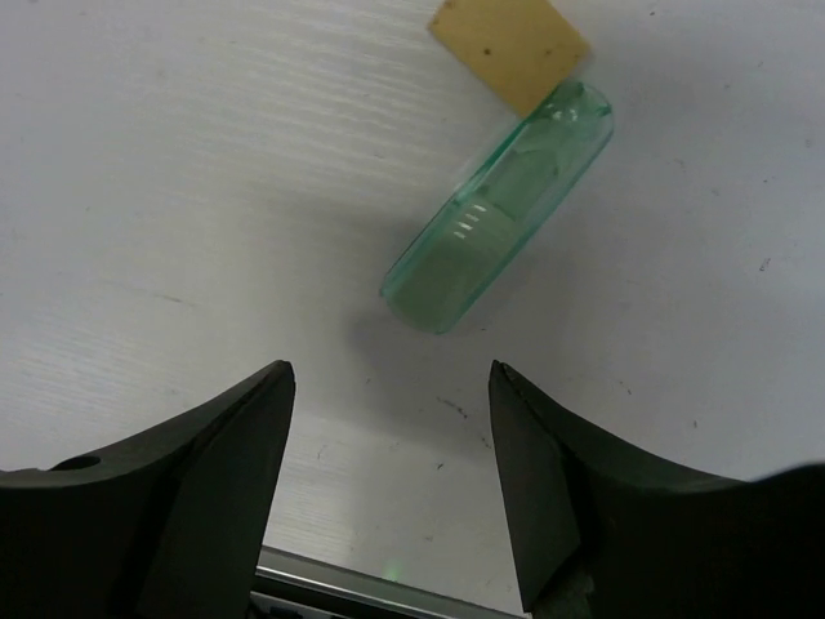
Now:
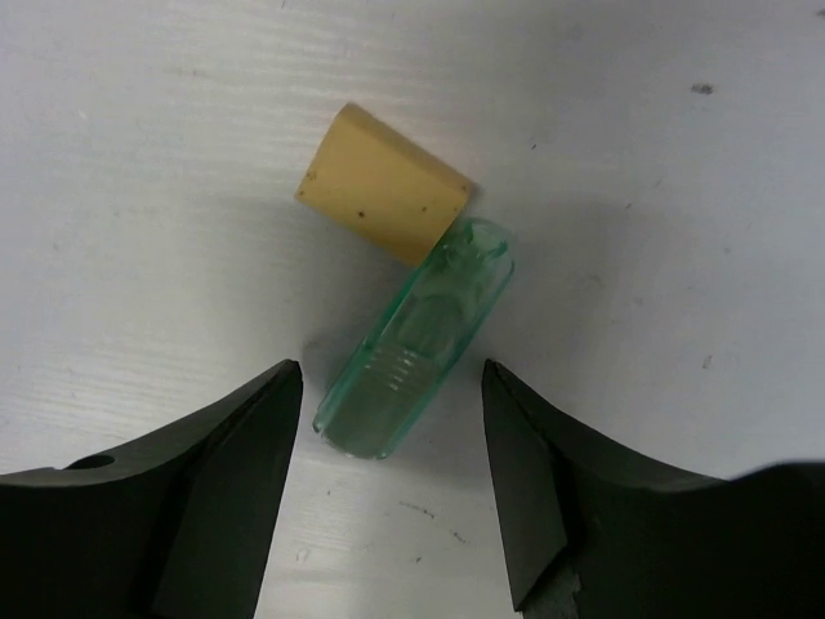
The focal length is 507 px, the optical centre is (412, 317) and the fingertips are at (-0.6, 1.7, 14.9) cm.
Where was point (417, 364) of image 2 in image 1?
[501, 224]
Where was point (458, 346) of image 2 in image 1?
[544, 210]
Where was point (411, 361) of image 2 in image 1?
[496, 220]
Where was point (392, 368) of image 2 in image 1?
[476, 226]
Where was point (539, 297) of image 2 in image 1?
[623, 175]
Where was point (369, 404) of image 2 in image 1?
[444, 266]
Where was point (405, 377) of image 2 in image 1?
[487, 237]
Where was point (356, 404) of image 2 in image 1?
[432, 265]
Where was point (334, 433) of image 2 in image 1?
[401, 299]
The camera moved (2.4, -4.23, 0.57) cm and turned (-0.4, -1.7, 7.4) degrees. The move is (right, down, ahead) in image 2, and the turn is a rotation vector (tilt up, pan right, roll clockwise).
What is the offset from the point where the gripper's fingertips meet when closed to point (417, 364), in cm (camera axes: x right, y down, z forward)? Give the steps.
Same point in image 1: (501, 224)
Lens distortion: small
Corrected for the turn = (501, 224) rotated by (0.4, 1.7, -7.4) degrees = (504, 208)
Parallax in y = 208 - 364 = -156 px
Pixels from centre = 208 - 317 = -109 px
Depth = (focal length · move down - pixels from centre · move ahead) / parallax = (507 · (-4.23) - (-109) · 0.57) / (-156) = (-2144.61 - (-62.13)) / (-156) = -2082.48 / (-156) = 13.3 cm
Right of the camera = (x - centre x) · depth / focal length = (417 - 412) · 13.3 / 507 = 0.1 cm
Down from the camera = (y - centre y) · depth / focal length = (364 - 317) · 13.3 / 507 = 1.2 cm
Offset = (right, down, depth) - fingertips = (0.1, 1.2, 13.3) - (-0.6, 1.7, 14.9) = (0.7, -0.5, -1.6) cm
Between the fingers? maybe
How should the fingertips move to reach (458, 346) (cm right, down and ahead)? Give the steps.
Same point in image 1: (544, 210)
Lens distortion: small
Corrected for the turn = (544, 210) rotated by (0.4, 1.7, -7.4) degrees = (545, 188)
Parallax in y = 188 - 346 = -158 px
Pixels from centre = 188 - 317 = -129 px
Depth = (focal length · move down - pixels from centre · move ahead) / parallax = (507 · (-4.23) - (-129) · 0.57) / (-158) = (-2144.61 - (-73.53)) / (-158) = -2071.08 / (-158) = 13.1 cm
Right of the camera = (x - centre x) · depth / focal length = (458 - 412) · 13.1 / 507 = 1.2 cm
Down from the camera = (y - centre y) · depth / focal length = (346 - 317) · 13.1 / 507 = 0.7 cm
Offset = (right, down, depth) - fingertips = (1.2, 0.7, 13.1) - (-0.6, 1.7, 14.9) = (1.8, -1.0, -1.8) cm
Between the fingers? no
